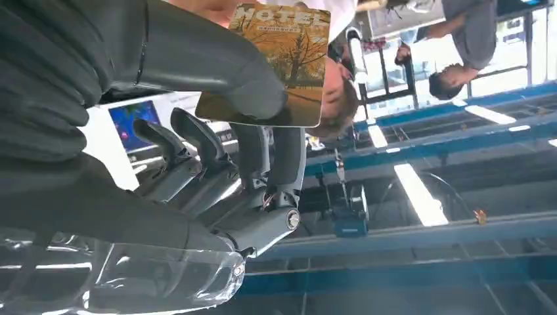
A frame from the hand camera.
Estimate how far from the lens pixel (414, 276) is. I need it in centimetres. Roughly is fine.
About 211 centimetres.

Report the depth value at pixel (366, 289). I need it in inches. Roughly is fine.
Roughly 89 inches.

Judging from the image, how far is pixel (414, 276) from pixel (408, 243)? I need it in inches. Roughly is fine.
That's roughly 13 inches.

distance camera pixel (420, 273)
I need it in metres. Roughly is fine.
About 2.09 metres from the camera.

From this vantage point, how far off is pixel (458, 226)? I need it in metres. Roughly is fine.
Maybe 2.29 metres.

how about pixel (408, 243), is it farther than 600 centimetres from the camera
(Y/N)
N

